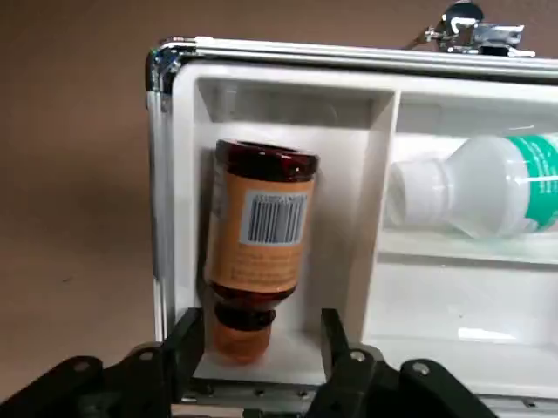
[request] Scanning the image left to right, which of the iodophor at <260, 236> or the hydrogen peroxide at <484, 186> would the arm reach last?
(A) the hydrogen peroxide
(B) the iodophor
[reply] (A) the hydrogen peroxide
[request] With the origin at the hydrogen peroxide at <484, 186> and x increasing to the left in the image, is the iodophor at <260, 236>'s x coordinate negative or positive?
(A) negative
(B) positive
[reply] (B) positive
